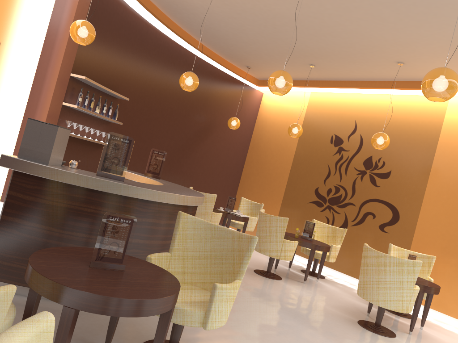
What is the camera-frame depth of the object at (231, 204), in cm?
838.8
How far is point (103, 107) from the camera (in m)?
6.63
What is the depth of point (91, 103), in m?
6.29
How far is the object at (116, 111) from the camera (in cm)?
697.8
